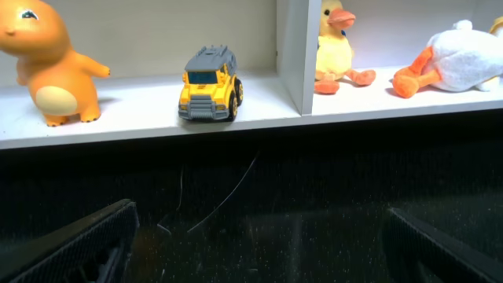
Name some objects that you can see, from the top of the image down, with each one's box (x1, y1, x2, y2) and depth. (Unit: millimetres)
orange dinosaur figure: [0, 0, 110, 127]; 282 mm
yellow duck plush toy: [314, 0, 376, 94]; 346 mm
white plush toy: [393, 18, 503, 98]; 300 mm
yellow toy truck: [178, 46, 244, 121]; 269 mm

